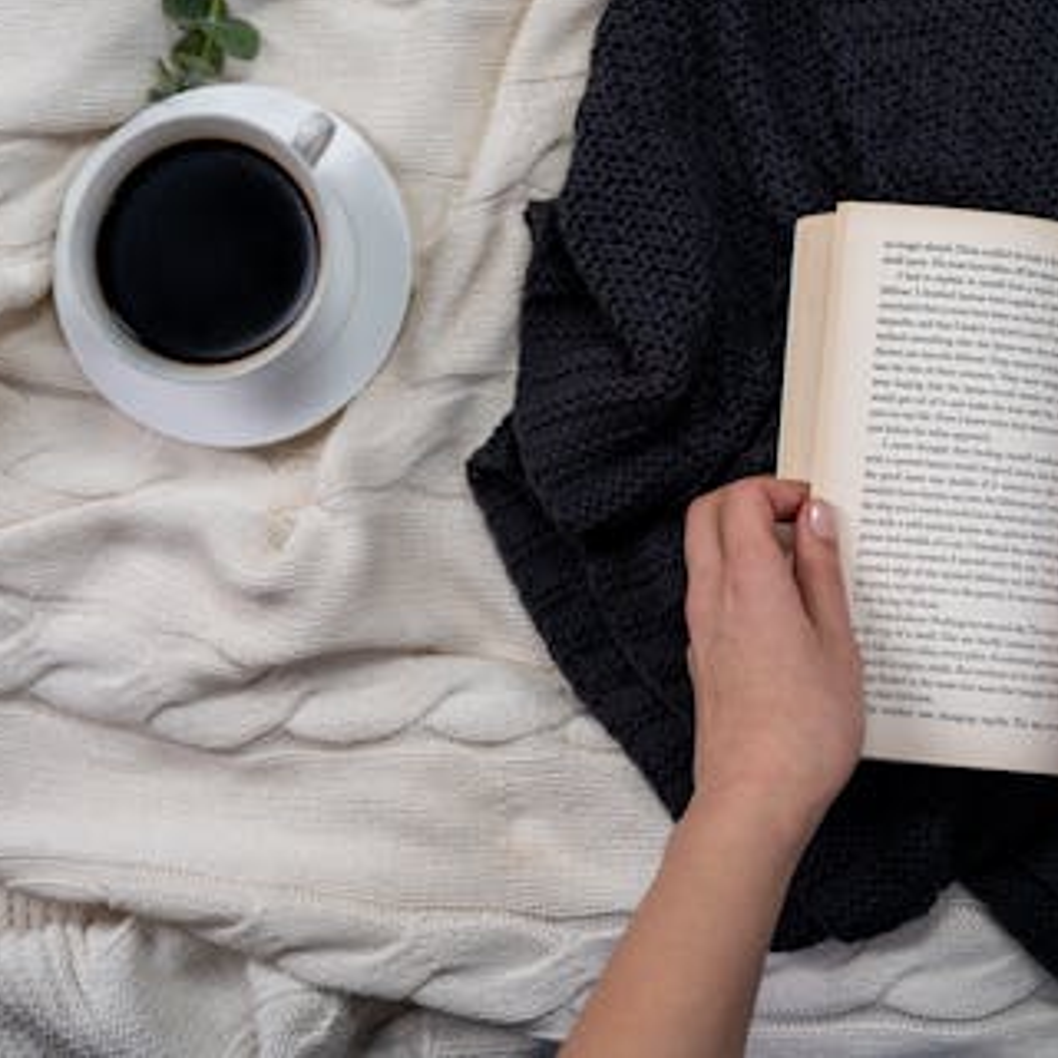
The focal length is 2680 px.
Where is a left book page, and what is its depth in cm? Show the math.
Location: (953, 464)
Endpoints: (920, 213), (986, 762)
Span in pixels = √((986 - 920)² + (762 - 213)²) = 553 px
Physical span ≈ 20.1 cm
Depth = focal length · physical span / span in pixels = 2680 · 20.1 / 553 = 97.4 cm
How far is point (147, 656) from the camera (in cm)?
102.0
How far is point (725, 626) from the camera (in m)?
0.919
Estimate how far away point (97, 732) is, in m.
1.041
